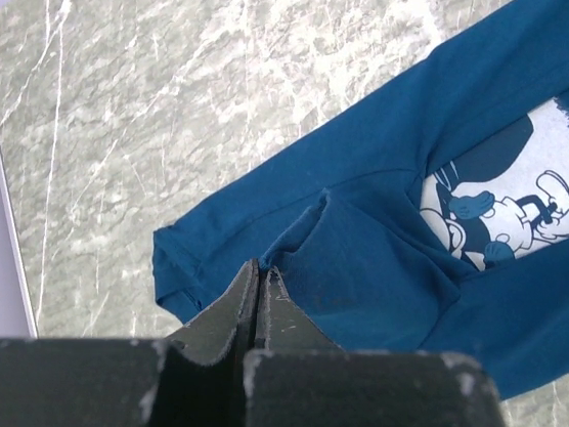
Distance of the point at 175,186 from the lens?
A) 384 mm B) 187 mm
A) 384 mm
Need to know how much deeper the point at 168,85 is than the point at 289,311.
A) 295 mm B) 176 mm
A) 295 mm
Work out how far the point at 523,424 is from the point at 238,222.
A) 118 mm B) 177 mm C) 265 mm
C) 265 mm
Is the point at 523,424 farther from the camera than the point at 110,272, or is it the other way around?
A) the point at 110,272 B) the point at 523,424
A) the point at 110,272
